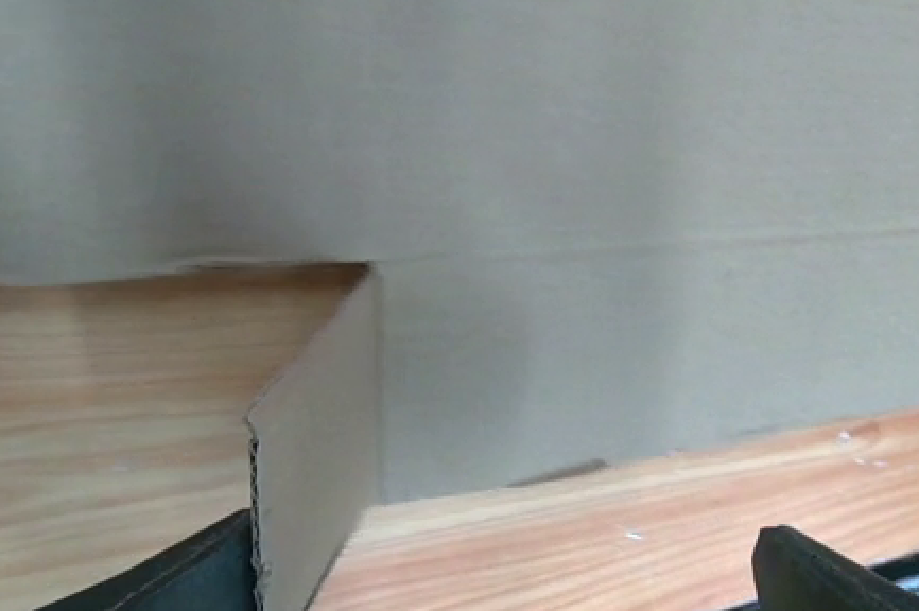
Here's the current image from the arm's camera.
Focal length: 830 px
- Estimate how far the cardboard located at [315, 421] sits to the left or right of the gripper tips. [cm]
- Estimate: 3.6cm left.
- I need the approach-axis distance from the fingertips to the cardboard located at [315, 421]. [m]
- Roughly 0.014m ahead of the tips.
